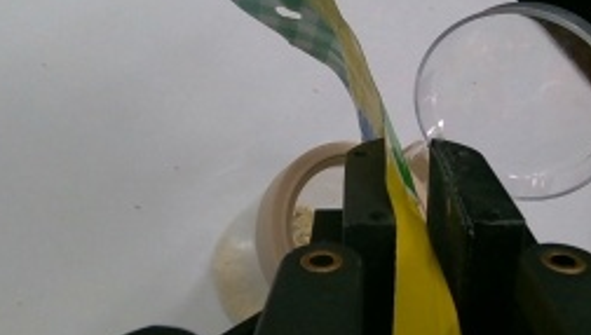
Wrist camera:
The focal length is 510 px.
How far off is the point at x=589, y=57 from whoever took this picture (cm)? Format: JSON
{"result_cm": 16.4}
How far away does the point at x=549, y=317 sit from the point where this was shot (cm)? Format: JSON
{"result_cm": 6.0}
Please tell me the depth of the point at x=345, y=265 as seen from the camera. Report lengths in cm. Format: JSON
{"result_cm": 7.3}
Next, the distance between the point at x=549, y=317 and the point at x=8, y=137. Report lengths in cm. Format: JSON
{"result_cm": 26.4}
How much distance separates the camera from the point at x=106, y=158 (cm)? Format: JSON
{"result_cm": 27.4}
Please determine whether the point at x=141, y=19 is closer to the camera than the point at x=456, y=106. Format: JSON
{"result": false}
